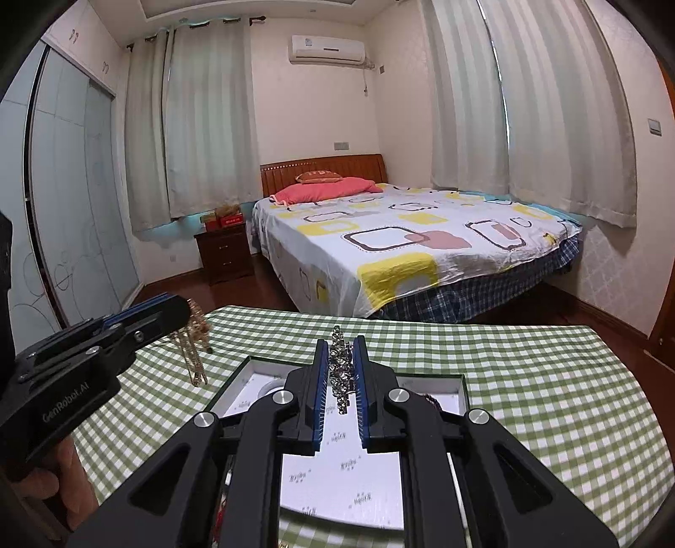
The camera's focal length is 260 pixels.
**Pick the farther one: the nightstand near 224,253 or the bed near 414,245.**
The nightstand is the farther one.

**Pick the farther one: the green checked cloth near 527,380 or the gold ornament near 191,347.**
The green checked cloth is the farther one.

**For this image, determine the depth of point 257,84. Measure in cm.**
Point 257,84 sits about 192.9 cm away.

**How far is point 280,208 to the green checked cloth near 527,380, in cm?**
Roughly 188.6 cm in a straight line.

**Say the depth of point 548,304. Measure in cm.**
Approximately 120.3 cm.

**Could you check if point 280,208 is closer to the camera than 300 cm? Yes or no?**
yes

